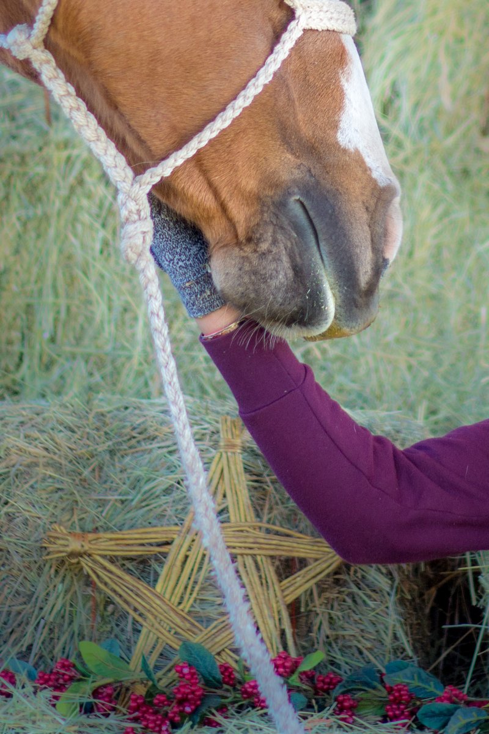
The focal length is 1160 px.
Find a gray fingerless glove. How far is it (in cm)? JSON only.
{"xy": [183, 258], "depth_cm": 141.7}
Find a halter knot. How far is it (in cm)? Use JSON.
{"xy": [136, 239], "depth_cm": 128.8}
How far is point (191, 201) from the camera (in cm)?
133.1
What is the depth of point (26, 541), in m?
1.841
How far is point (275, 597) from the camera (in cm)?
171.8
